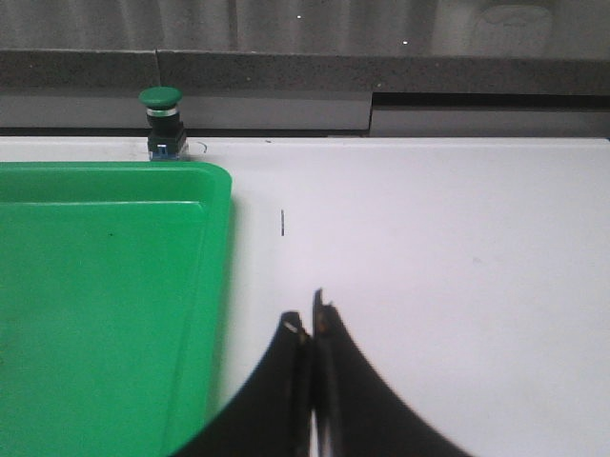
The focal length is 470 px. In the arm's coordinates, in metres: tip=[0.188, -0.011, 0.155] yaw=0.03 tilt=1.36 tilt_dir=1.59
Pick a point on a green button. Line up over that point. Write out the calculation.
Green button: pixel (160, 120)
Where the gripper would land: below the picture
Offset right in the picture ≈ -0.132 m
Offset up in the picture ≈ 0.330 m
Picture right, in the arm's axes = (cos(yaw), sin(yaw)) = (cos(0.03), sin(0.03)) = (1.000, 0.030)
Picture up, in the arm's axes = (-sin(yaw), cos(yaw)) = (-0.030, 1.000)
Move = offset right × picture right + offset up × picture up = -0.132 × (1.000, 0.030) + 0.330 × (-0.030, 1.000) = (-0.142, 0.326) m
New position = tip + move = (0.188, -0.011) + (-0.142, 0.326) = (0.046, 0.315) m
Length of the move = √((-0.142)² + 0.326²) = 0.356 m
Lined up already (within 0.02 m)? 0.356 ≥ 0.02, so no
